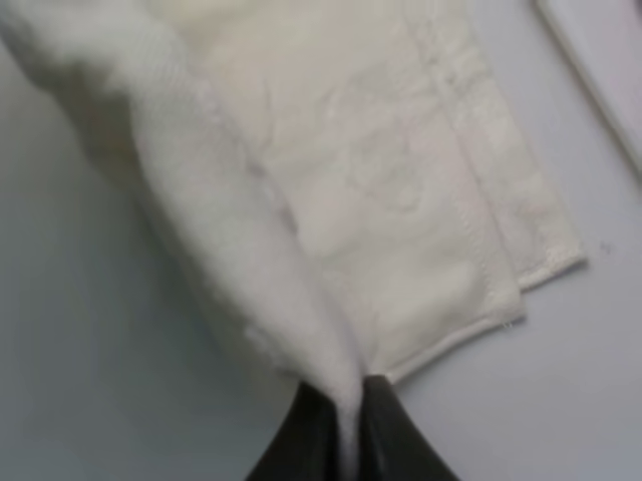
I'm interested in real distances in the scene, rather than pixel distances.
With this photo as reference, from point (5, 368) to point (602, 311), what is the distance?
0.228 metres

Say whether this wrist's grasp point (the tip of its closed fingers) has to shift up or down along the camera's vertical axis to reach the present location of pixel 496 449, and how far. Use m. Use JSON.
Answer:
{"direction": "down", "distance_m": 0.052}

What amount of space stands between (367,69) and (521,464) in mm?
167

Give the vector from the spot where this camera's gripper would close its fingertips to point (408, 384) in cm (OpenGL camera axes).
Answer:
(3.1, -2.6, -12.1)

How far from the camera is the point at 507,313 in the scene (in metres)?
0.240

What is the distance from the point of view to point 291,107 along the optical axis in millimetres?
232

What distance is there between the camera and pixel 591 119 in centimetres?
25.4

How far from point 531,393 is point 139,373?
0.501 ft

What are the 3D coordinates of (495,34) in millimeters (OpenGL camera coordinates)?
(70, 84, -250)

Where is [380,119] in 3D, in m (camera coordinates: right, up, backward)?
(0.022, 0.048, -0.236)

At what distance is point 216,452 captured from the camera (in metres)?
0.231

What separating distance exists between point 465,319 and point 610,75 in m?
0.120

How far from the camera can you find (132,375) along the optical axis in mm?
226

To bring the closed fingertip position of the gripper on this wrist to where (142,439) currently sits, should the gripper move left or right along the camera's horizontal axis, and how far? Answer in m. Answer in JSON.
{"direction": "left", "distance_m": 0.033}

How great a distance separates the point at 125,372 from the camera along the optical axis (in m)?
0.226

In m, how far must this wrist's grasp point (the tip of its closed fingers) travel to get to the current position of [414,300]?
0.112

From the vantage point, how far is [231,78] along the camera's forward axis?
0.745 ft

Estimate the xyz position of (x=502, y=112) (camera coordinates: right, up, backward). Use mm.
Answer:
(72, 52, -246)

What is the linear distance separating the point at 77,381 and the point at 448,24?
19.6 centimetres

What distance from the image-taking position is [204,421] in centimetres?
23.0

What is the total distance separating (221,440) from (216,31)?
0.153 meters

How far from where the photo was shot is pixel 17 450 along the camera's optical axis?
0.215 metres
